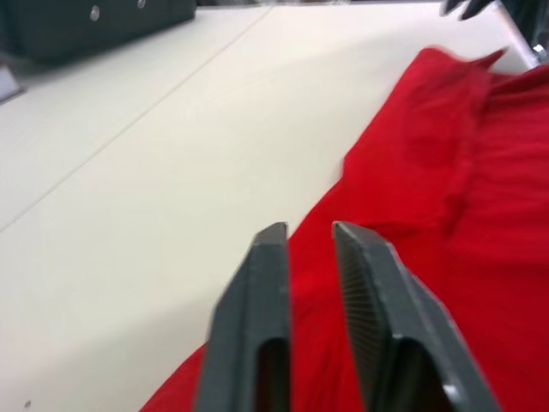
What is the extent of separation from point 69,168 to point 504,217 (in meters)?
0.322

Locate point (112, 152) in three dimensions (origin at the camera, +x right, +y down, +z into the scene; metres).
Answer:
(-0.144, -0.047, 0.299)

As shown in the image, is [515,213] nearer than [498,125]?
Yes

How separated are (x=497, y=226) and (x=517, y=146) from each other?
0.098 m

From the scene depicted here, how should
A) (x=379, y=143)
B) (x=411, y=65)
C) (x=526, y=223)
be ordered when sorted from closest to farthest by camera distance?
(x=526, y=223), (x=379, y=143), (x=411, y=65)

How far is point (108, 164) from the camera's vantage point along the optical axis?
0.931ft

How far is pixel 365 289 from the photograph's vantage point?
0.222ft

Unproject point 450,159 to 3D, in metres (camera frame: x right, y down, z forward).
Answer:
(0.123, -0.032, 0.235)

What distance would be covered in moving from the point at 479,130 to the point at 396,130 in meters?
0.065

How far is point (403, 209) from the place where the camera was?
19.7cm

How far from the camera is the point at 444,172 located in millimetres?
223

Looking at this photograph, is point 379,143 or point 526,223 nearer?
point 526,223

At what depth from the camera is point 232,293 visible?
0.067 metres

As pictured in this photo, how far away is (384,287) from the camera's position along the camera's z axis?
0.064 metres

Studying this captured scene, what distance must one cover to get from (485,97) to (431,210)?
7.07 inches

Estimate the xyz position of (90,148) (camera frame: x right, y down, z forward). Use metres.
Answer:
(-0.170, -0.052, 0.309)

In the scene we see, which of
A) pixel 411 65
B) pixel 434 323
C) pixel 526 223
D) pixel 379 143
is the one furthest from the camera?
pixel 411 65

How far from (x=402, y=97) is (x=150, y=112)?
25.7 cm

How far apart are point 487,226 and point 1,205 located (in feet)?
1.086

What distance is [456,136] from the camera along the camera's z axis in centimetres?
25.8

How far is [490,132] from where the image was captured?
10.35 inches

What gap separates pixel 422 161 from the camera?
23.8 cm

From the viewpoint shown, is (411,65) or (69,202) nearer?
(69,202)
